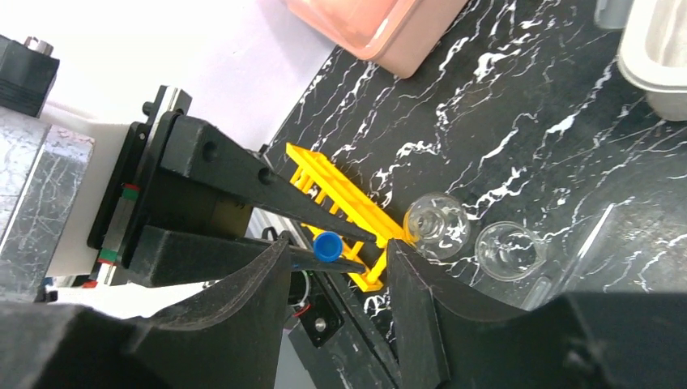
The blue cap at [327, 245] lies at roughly 0.156m from the camera.
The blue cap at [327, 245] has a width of 0.013m.
